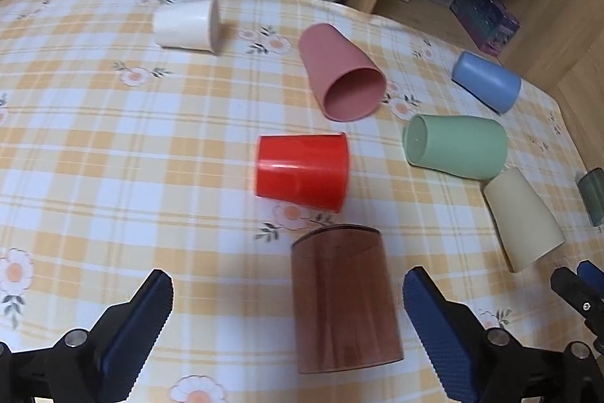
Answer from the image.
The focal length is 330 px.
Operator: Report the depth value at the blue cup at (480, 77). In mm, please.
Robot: 411 mm
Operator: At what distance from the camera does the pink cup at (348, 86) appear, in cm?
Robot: 35.0 cm
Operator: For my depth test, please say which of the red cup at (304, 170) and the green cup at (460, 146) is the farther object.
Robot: the green cup
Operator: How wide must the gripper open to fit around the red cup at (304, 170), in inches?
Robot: 2.6 in
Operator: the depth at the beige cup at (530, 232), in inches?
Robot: 10.2 in
